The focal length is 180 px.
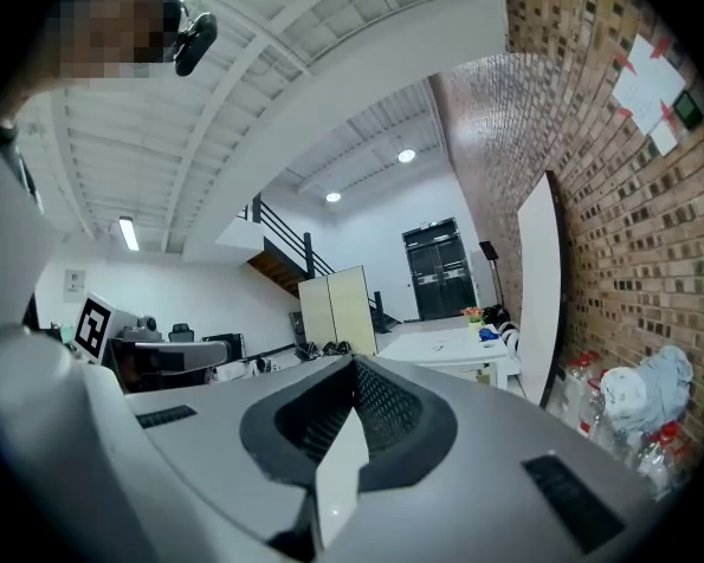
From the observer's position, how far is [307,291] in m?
4.19

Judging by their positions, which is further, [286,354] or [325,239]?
[325,239]

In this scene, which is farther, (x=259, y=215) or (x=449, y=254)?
(x=449, y=254)

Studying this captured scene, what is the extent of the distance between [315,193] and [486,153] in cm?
679.4

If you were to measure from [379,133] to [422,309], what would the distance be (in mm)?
6094

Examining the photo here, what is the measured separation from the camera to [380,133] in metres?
4.55

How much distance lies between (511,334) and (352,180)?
7.29m

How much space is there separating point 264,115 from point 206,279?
4.00m

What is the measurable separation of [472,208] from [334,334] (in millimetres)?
5089

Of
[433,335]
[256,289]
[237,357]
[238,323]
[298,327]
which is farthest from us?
[298,327]

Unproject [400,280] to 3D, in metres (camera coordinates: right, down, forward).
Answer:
(1.767, -0.013, 6.359)

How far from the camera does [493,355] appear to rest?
75.6 cm

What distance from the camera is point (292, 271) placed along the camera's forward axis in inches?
186.29

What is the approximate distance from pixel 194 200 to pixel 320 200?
20.304 ft

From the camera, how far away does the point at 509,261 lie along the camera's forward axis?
243.3 centimetres

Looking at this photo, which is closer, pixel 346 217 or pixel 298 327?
pixel 298 327

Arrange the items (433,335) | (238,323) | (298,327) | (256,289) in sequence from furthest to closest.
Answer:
(298,327) → (256,289) → (238,323) → (433,335)

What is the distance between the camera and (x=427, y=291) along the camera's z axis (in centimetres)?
591.7

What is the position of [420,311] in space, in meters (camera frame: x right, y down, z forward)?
(2.409, 1.081, 6.019)

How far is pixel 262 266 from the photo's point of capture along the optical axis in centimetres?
473.4

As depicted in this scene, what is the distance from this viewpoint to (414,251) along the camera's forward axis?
6.13 meters

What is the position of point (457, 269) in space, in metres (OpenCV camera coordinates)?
(3.485, -0.380, 5.375)

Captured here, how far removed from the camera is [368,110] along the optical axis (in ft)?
12.15
